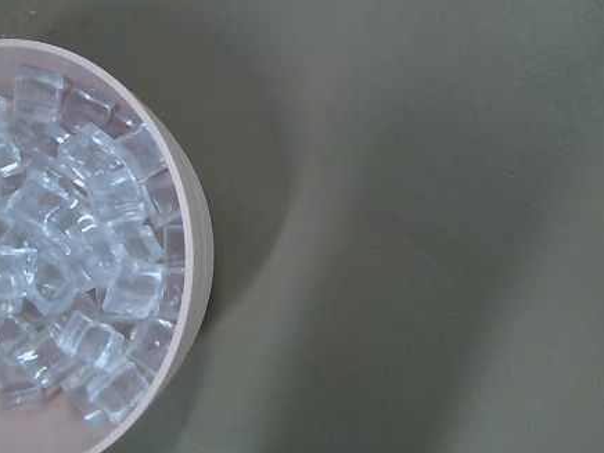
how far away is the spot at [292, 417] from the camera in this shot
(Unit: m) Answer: approximately 0.351 m
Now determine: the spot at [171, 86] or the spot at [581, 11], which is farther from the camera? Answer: the spot at [171, 86]
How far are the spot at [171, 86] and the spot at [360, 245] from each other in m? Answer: approximately 0.145 m
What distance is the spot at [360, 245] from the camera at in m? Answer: approximately 0.341 m
